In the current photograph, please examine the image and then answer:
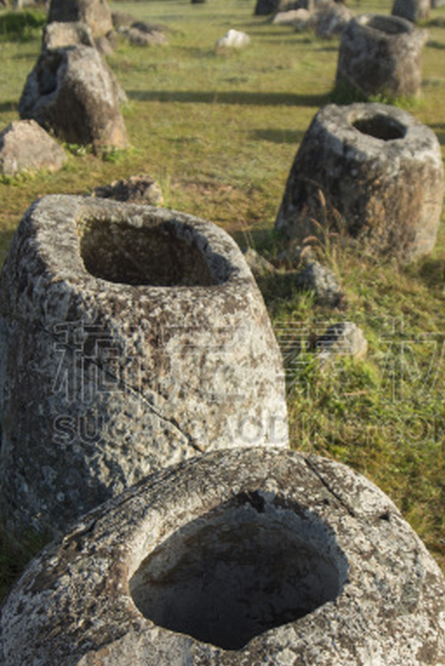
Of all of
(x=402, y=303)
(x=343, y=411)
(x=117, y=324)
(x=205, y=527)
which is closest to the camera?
(x=205, y=527)

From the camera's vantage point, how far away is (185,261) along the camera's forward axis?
13.0 ft

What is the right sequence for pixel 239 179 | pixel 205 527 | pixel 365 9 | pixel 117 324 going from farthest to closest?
pixel 365 9
pixel 239 179
pixel 117 324
pixel 205 527

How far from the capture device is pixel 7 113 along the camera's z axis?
1157cm

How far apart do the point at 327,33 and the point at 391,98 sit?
28.7ft

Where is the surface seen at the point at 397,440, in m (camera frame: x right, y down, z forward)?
(1.02, 0.63, 4.54)

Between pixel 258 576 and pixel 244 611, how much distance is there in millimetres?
135

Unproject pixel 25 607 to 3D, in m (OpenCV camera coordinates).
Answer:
(-0.50, 0.70, 1.99)

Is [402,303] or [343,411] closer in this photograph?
[343,411]

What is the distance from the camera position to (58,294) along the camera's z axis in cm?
317

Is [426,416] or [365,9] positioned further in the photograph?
[365,9]

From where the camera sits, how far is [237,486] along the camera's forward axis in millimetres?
2318

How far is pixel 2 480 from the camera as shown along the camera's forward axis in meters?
3.44

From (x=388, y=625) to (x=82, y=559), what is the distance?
31.8 inches

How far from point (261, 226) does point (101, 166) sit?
8.56 feet

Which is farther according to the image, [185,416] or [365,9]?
[365,9]

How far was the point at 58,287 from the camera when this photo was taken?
318 centimetres

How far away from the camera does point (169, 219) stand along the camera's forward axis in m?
3.96

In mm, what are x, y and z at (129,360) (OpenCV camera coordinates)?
(-353, 110, 3038)

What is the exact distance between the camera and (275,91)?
46.4ft

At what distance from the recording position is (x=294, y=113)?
12558 millimetres

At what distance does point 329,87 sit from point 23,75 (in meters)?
5.43

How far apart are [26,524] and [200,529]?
4.09 ft
